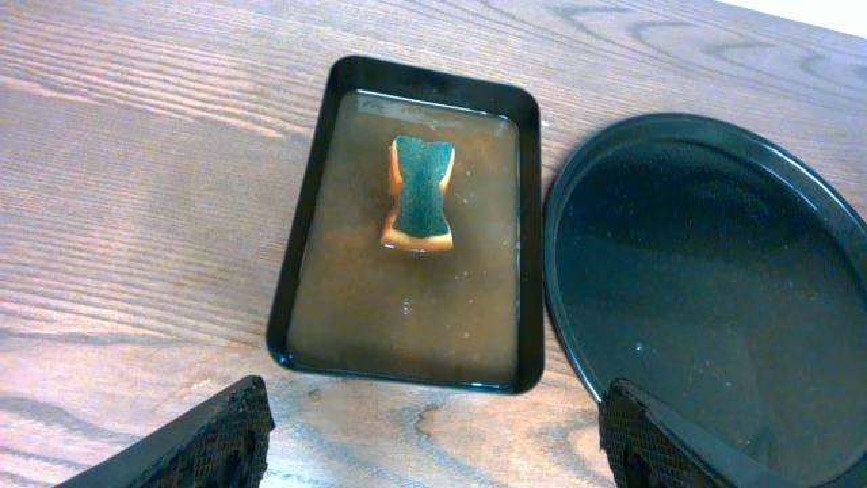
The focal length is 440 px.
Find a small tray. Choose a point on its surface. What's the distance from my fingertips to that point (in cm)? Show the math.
Where the fingertips would meet: pixel (433, 400), depth ≈ 9.5 cm
Small tray: pixel (431, 338), depth ≈ 33.0 cm
Ahead = object depth - fingertip depth = 33.0 - 9.5 = 23.5 cm
Right of the fingertips ≈ -0.4 cm
Down from the fingertips ≈ 3.6 cm
Straight-line distance = √(ahead² + right² + down²) = √(23.5² + (-0.4)² + 3.6²) = 23.8 cm
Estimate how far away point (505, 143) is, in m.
0.414
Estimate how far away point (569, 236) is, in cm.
38.6
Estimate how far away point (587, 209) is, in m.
0.401
